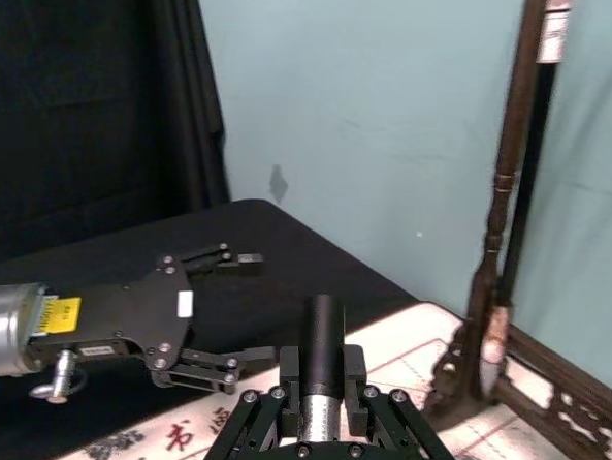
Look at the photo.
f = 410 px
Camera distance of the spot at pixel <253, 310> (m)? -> 0.469 m
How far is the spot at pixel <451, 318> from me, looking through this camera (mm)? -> 430 mm
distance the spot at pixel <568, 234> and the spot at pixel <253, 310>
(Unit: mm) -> 319 mm
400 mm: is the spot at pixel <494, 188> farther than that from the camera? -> no
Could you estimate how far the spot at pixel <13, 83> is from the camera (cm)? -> 69.6 cm
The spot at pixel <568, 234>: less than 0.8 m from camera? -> yes
